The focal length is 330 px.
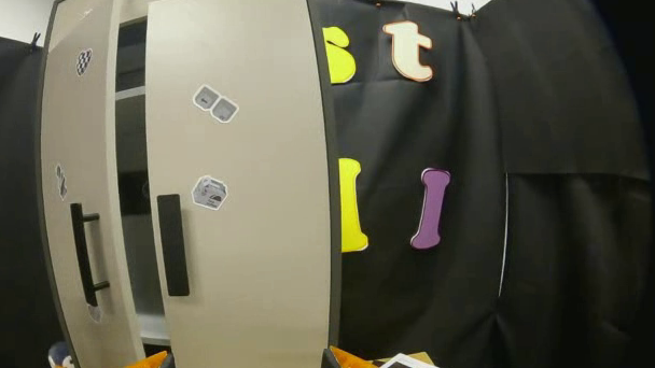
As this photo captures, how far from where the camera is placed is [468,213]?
99.5 centimetres

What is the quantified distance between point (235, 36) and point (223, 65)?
0.196 feet

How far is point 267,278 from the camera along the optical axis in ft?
1.347

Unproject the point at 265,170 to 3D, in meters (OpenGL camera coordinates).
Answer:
(-0.078, 0.020, -0.414)

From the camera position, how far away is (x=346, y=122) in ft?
3.091

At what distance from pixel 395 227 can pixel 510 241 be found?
0.461 metres

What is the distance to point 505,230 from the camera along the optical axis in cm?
99.6

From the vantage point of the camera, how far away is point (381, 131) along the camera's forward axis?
0.953 metres

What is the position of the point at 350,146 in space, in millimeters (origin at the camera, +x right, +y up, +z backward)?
(71, 123, -943)

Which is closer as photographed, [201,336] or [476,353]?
[201,336]

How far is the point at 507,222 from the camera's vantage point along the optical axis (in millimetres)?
999

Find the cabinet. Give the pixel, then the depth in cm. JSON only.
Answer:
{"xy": [196, 188], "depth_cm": 37.8}

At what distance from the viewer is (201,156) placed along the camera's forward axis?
0.382 m

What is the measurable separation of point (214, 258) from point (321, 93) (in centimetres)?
29.5

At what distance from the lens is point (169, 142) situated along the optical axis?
0.368 metres

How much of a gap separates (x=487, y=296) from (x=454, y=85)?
0.816m

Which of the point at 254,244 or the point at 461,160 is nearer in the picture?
the point at 254,244
